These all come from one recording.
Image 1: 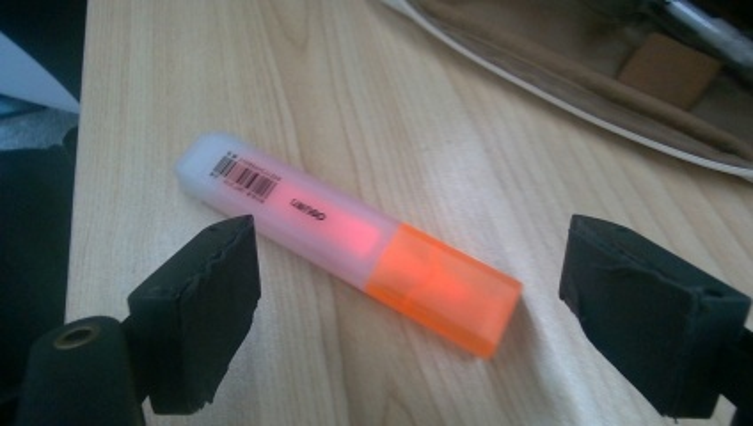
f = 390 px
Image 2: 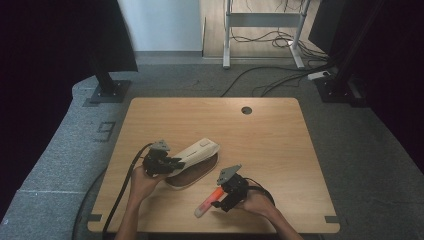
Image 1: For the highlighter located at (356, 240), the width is 2.4 cm.
